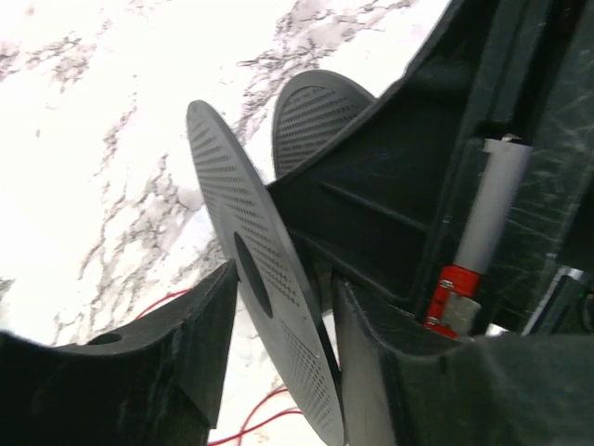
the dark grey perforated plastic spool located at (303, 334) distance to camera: 13.1 centimeters
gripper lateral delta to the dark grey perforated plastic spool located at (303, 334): 0.8 centimeters right
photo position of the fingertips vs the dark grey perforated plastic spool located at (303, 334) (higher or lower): higher
